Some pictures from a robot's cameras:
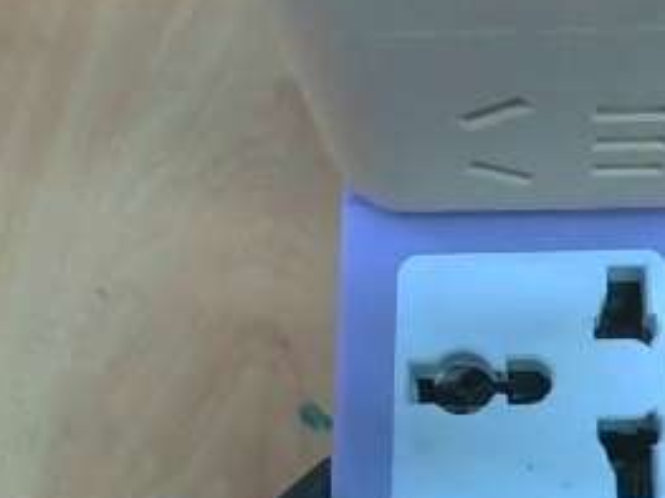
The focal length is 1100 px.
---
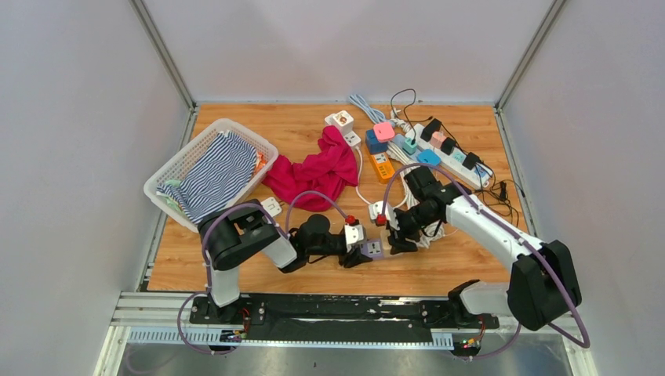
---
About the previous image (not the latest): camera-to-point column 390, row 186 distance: 12.5 centimetres
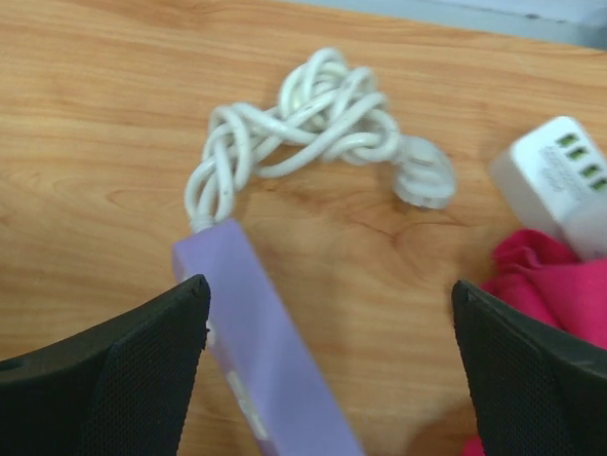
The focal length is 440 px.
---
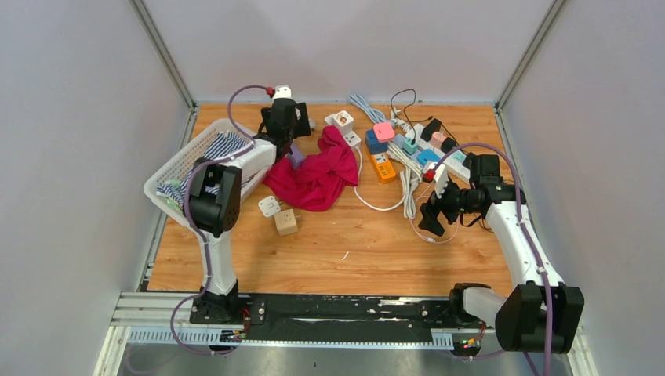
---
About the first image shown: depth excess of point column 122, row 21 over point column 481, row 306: 9.0 centimetres
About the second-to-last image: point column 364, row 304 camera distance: 25.1 centimetres
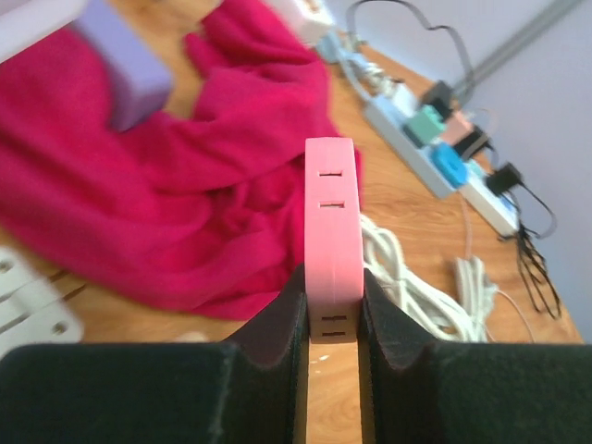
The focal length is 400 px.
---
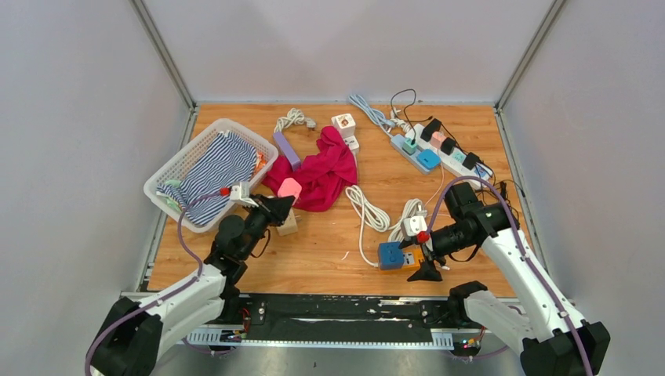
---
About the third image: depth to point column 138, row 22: 29.1 centimetres
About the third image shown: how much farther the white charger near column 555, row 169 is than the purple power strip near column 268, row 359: 4.8 centimetres
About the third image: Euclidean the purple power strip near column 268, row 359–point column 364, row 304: 7.9 centimetres
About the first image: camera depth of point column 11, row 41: 22.4 centimetres
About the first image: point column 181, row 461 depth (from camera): 17.6 centimetres
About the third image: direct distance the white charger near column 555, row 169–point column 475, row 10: 14.2 centimetres
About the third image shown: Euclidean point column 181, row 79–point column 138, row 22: 5.1 centimetres
